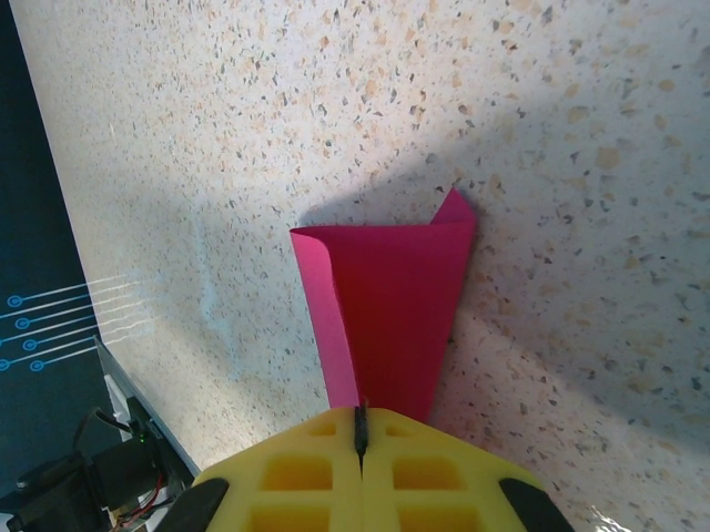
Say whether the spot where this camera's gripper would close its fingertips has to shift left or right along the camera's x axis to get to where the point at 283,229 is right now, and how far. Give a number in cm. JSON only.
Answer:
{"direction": "left", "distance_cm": 3.1}

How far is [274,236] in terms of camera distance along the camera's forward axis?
0.183 meters

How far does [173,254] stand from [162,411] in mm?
242

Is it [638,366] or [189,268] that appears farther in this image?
[189,268]

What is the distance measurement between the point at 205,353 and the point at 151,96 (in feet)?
0.536

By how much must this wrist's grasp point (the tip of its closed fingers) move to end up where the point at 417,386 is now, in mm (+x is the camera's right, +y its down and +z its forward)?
(16, -1, 31)

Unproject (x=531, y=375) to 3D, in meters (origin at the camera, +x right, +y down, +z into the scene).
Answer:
(0.043, 0.026, 0.106)

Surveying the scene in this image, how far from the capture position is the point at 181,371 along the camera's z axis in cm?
35.4

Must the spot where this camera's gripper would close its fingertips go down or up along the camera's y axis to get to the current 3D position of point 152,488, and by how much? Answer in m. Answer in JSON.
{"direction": "down", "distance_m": 0.205}

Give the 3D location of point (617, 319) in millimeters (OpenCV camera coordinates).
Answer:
(53, 10, 87)

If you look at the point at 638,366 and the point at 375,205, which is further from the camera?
the point at 375,205

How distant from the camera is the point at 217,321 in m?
0.260

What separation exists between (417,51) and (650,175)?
2.39 inches

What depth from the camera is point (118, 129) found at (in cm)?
31.7

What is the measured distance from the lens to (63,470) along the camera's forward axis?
1.381 ft

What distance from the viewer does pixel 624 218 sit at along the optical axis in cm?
8.2

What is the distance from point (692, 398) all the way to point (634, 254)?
29 millimetres

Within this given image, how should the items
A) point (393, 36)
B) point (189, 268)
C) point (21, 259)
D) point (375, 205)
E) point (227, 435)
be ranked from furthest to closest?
point (21, 259) > point (227, 435) > point (189, 268) > point (375, 205) > point (393, 36)

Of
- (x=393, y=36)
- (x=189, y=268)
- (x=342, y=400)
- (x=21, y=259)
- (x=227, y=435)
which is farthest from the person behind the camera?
(x=21, y=259)

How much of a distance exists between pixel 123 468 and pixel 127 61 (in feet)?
1.308

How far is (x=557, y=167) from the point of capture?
0.089 metres

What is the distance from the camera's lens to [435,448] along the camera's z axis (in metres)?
0.071

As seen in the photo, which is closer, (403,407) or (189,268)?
(403,407)

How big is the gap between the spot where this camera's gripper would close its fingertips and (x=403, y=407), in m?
0.034

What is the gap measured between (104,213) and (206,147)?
0.907 ft

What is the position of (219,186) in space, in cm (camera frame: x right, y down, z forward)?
(-6.7, -4.1, 21.2)

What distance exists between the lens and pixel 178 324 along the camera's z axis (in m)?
0.326
